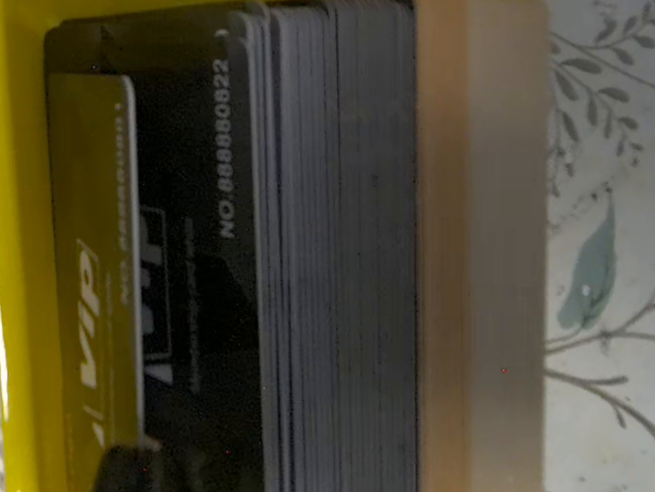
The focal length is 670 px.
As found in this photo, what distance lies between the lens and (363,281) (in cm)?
11.8

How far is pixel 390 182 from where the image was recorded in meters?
0.115

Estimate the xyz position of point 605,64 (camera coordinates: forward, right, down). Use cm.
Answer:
(18.0, 6.4, -4.2)

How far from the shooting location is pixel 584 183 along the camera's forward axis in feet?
0.609

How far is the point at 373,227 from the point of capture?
116 mm

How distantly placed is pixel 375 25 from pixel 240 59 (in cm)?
2.3

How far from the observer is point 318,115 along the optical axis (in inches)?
4.25

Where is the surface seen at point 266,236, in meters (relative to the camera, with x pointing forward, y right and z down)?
(0.109, -0.010, -0.002)

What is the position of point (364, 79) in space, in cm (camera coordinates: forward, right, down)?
(10.9, 0.5, -2.5)

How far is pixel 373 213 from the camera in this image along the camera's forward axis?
0.116 meters

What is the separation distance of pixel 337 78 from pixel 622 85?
0.333ft

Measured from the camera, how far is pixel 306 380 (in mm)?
118

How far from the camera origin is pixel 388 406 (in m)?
0.125

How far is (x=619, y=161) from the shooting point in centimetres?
18.7
